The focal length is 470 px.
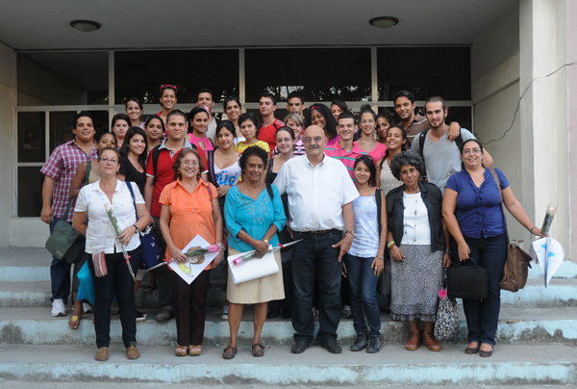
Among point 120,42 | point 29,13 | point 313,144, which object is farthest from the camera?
point 120,42

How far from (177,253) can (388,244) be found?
178cm

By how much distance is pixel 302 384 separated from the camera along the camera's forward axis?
3727mm

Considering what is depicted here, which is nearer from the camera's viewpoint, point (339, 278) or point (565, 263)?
point (339, 278)

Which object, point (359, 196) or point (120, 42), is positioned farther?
point (120, 42)

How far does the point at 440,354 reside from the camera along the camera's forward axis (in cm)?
394

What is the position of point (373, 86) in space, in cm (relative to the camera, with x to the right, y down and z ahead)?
(153, -195, 852)

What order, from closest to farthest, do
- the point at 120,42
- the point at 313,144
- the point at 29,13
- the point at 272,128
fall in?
the point at 313,144
the point at 272,128
the point at 29,13
the point at 120,42

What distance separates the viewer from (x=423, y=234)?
3998mm

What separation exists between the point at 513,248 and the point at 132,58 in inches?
286

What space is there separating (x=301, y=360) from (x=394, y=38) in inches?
239

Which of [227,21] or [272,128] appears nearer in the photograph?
[272,128]

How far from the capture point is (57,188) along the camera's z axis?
4.79 m

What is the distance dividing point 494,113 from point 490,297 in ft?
15.3

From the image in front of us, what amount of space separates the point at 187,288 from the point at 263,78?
547cm

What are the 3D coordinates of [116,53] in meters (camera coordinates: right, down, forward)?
(-3.12, -2.56, 8.62)

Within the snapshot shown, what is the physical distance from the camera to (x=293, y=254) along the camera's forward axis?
13.2ft

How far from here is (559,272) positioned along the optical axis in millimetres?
5523

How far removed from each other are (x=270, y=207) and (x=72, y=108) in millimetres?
6320

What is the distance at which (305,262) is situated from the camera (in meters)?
3.97

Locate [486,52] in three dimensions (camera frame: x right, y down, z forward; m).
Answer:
(3.29, -2.36, 7.88)

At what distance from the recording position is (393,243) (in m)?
4.06

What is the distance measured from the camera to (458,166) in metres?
4.37
